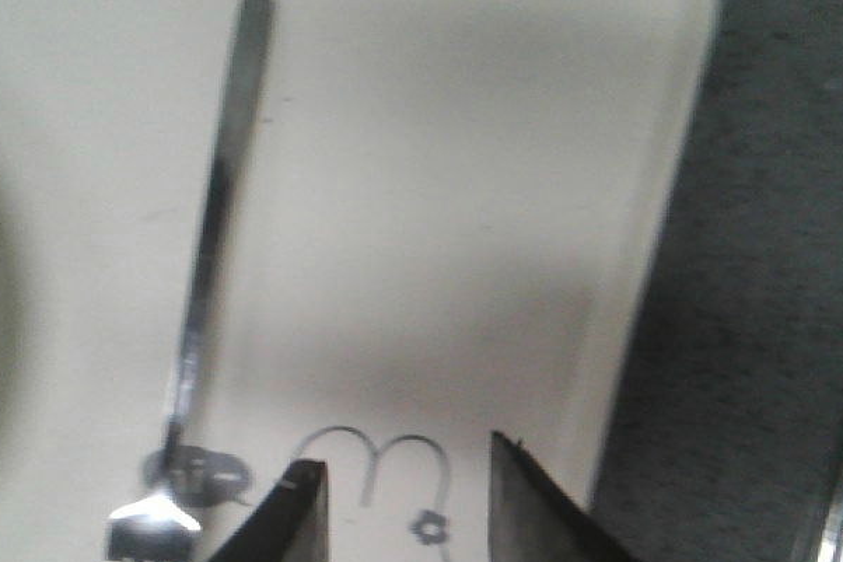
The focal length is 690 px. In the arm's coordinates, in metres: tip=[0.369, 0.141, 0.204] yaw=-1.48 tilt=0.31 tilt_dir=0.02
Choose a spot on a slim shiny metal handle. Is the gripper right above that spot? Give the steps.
Slim shiny metal handle: at (254, 25)
Spot straight below the gripper: (407, 413)
Offset right in the picture ≈ -0.040 m
Offset up in the picture ≈ 0.110 m
Picture right, in the arm's axes = (cos(yaw), sin(yaw)) = (cos(-1.48), sin(-1.48)) = (0.091, -0.996)
Picture up, in the arm's axes = (-sin(yaw), cos(yaw)) = (0.996, 0.091)
Move = offset right · picture right + offset up · picture up = -0.040 · (0.091, -0.996) + 0.110 · (0.996, 0.091) = (0.106, 0.050) m
New position = tip + move = (0.369, 0.141) + (0.106, 0.050) = (0.475, 0.191) m
Length of the move = √(0.106² + 0.050²) = 0.117 m
Lined up (within 0.02 m)? 0.117 ≥ 0.02, so no
